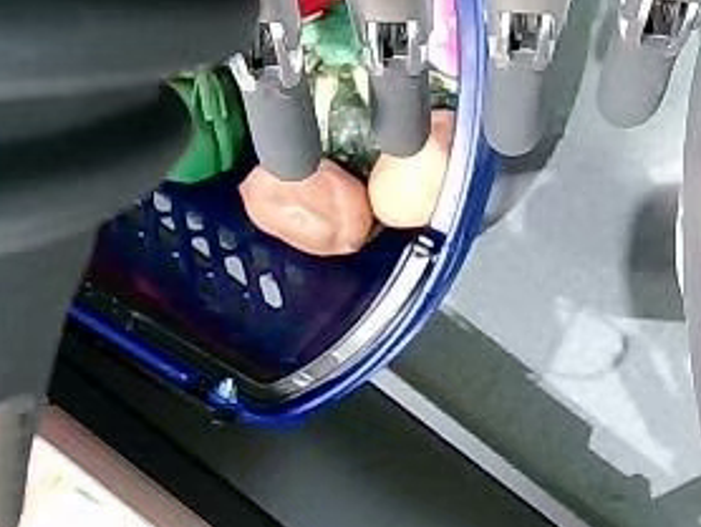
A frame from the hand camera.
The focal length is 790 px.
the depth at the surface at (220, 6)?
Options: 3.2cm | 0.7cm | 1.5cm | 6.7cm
6.7cm
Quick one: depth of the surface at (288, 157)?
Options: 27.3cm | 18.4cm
18.4cm
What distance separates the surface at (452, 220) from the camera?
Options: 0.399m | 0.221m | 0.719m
0.399m
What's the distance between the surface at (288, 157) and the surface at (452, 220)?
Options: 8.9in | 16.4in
8.9in
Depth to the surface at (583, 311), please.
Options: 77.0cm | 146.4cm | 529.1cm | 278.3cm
77.0cm
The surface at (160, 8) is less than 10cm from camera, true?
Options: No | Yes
Yes
